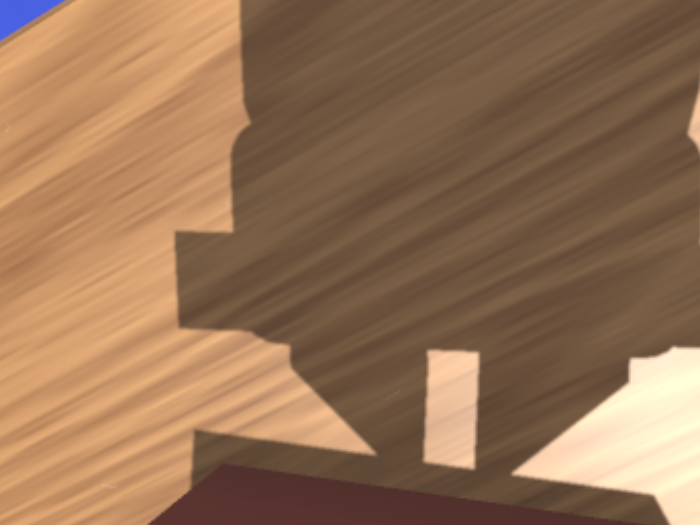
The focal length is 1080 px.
**Question:** I'm checking: the surface at [647, 215] further than 30 centimetres from the camera?
**Answer:** no

**Question:** Roughly how far is the surface at [647, 215] from the surface at [425, 103] in the actual scene, in cm? A rough figure will do.
**Answer:** 5

**Question:** How far back from the lens is the surface at [425, 103], in cm? A rough figure will do.
**Answer:** 23

**Question:** I'd like the distance from the camera to the surface at [290, 397]. Give it in cm. A rough figure will do.
**Answer:** 24

**Question:** How far is the surface at [694, 409] from where the picture was taken, in cm? A rough figure will do.
**Answer:** 22

**Question:** Has the surface at [192, 186] got more than 60 centimetres of space between it and the camera?
**Answer:** no

**Question:** What's the camera depth reading for the surface at [386, 109], in cm? A rough figure will do.
**Answer:** 23

**Question:** depth of the surface at [662, 327]
Give it in cm. A rough figure will do.
**Answer:** 22

